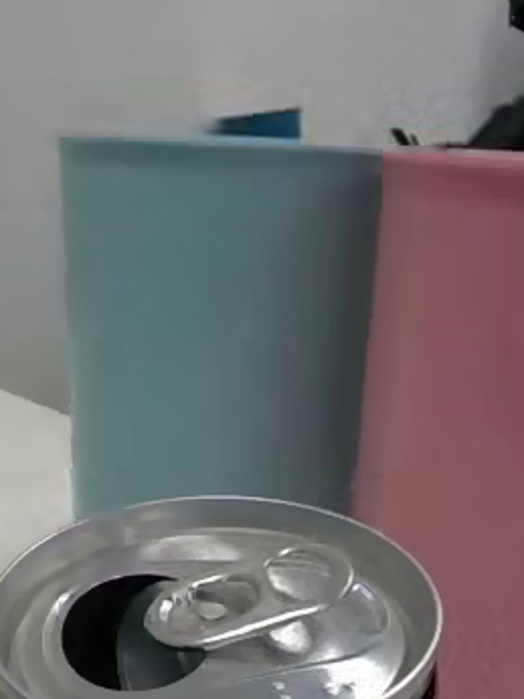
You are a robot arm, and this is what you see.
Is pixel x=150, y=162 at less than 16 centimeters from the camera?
No.
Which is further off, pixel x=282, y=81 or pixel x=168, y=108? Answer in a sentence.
Of pixel x=282, y=81 and pixel x=168, y=108, the one farther from the camera is pixel x=282, y=81.
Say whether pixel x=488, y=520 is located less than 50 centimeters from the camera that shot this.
Yes.
